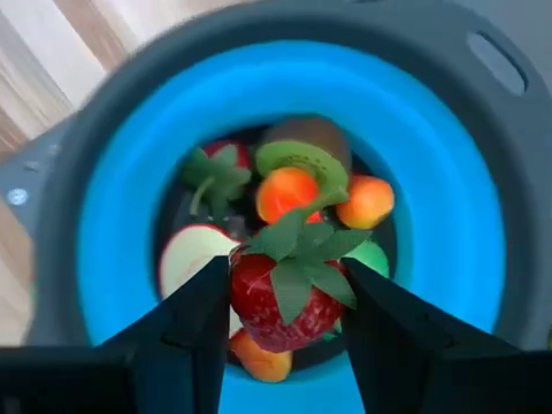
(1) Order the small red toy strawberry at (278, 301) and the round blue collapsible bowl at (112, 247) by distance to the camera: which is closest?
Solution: small red toy strawberry
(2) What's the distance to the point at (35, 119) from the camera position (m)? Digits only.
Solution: 0.329
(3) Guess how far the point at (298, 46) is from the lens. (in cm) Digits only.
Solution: 16.5
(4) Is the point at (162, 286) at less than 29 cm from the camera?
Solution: yes
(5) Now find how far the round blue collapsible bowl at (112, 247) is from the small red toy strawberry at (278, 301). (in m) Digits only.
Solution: 0.100
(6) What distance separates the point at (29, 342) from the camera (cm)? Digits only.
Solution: 12.3
